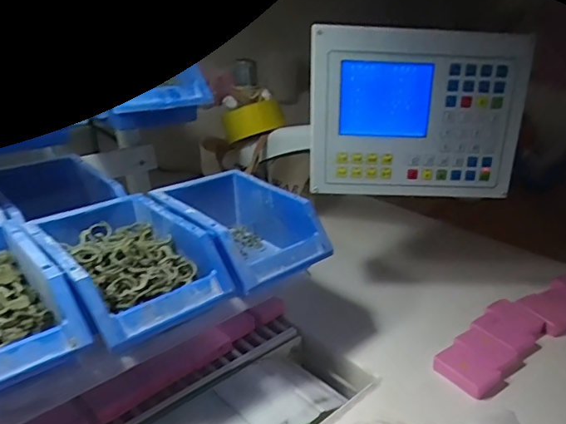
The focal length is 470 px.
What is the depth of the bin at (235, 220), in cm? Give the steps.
Edge pixels: (148, 193), (332, 253)
Actual size: about 22.3 cm
Size in pixels = sqrt((332 - 148)^2 + (253 - 193)^2) = 194 px
Distance = focal length * actual size / size in pixels = 470 * 22.3 / 194 = 54.0 cm
